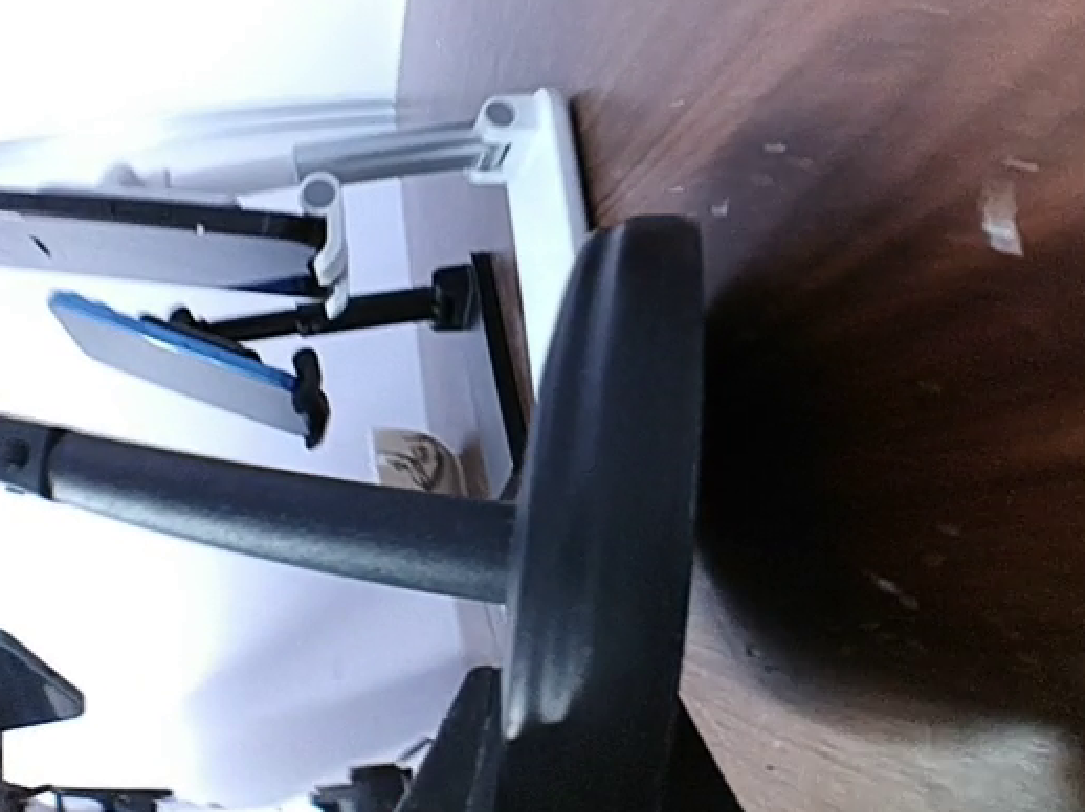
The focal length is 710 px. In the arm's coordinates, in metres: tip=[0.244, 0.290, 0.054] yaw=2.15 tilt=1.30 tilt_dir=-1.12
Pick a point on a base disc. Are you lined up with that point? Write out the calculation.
Base disc: at (598, 490)
Spot straight below the gripper: (844, 619)
Gap right in the image ≈ 0.010 m, ignoring height (the point only appears left of the landing spot because of the viewpoint)
Gap up in the image ≈ 0.040 m
Image right, in the arm's axes = (cos(yaw), sin(yaw)) = (cos(2.15), sin(2.15)) = (-0.547, 0.837)
Image up, in the arm's axes = (-sin(yaw), cos(yaw)) = (-0.837, -0.547)
Move = gap right × image right + gap up × image up = 0.010 × (-0.547, 0.837) + 0.040 × (-0.837, -0.547) = (-0.039, -0.014) m
Target = tip + move = (0.244, 0.290) + (-0.039, -0.014) = (0.205, 0.276) m
Length of the move = √((-0.039)² + (-0.014)²) = 0.041 m
Lined up (within 0.02 m)? 0.041 ≥ 0.02, so no
